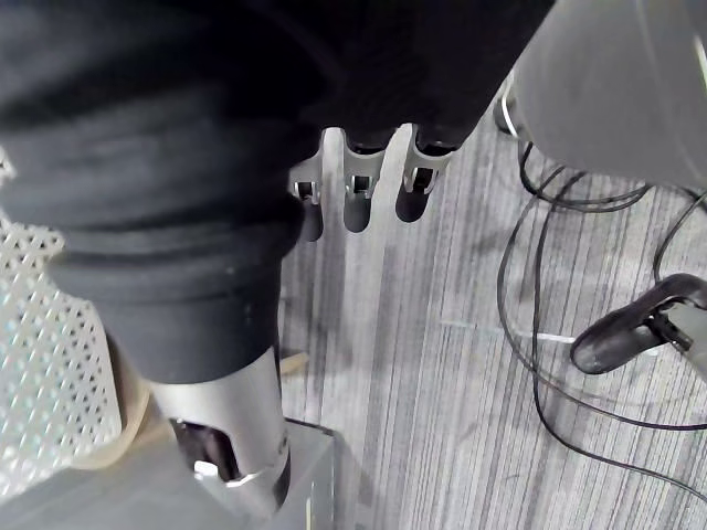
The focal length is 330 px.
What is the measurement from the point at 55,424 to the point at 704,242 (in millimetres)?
788

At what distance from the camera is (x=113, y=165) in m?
0.040

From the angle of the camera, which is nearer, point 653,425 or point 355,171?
point 355,171

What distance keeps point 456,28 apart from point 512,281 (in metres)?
0.578

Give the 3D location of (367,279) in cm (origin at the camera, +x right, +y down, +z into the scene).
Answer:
(4.3, 0.4, 65.8)

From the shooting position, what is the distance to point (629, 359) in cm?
50.9

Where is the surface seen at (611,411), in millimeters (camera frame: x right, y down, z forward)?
(429, 216, 534)

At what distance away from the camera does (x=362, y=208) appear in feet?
0.588

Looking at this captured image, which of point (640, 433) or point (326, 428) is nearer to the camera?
point (640, 433)

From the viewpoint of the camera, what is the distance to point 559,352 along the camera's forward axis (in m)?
0.552

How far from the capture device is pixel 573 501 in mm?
560

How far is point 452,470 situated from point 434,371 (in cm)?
19.1

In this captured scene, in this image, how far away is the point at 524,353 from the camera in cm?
57.0

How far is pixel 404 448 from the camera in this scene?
65.7 centimetres

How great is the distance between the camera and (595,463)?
546mm

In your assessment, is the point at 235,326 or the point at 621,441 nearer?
the point at 235,326

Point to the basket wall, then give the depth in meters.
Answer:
(44, 364), 0.241 meters

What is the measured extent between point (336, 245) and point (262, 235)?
24.74 inches
